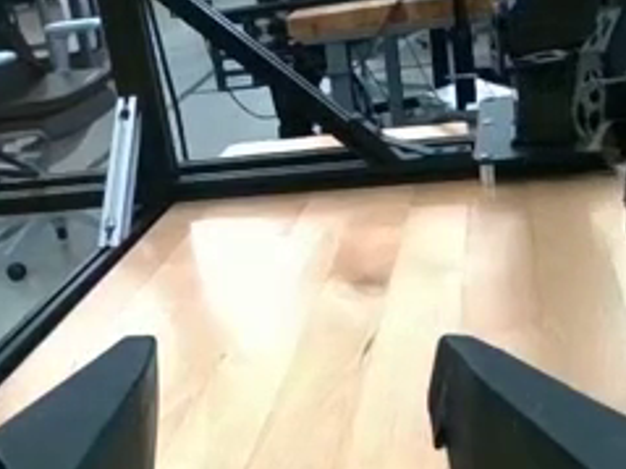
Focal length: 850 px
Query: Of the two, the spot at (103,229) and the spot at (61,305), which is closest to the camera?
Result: The spot at (61,305)
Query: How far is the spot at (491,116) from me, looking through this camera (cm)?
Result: About 77.3 centimetres
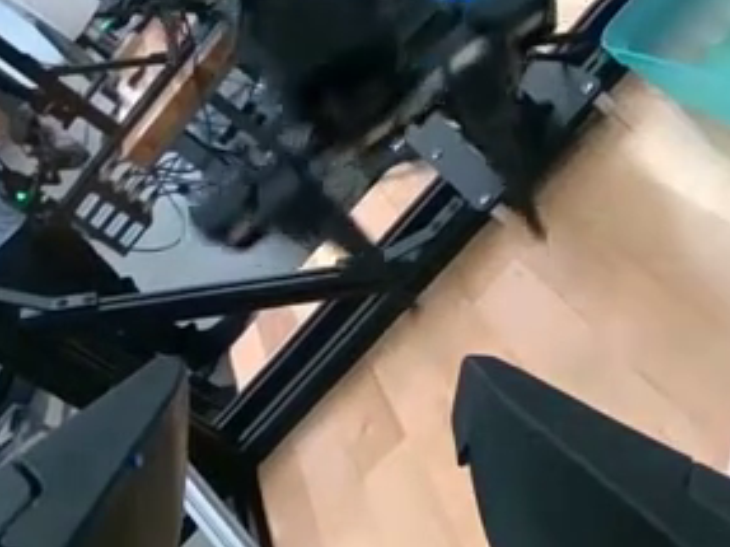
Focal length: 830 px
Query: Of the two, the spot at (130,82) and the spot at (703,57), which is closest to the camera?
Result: The spot at (703,57)
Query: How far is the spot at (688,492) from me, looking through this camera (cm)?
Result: About 7.3 centimetres
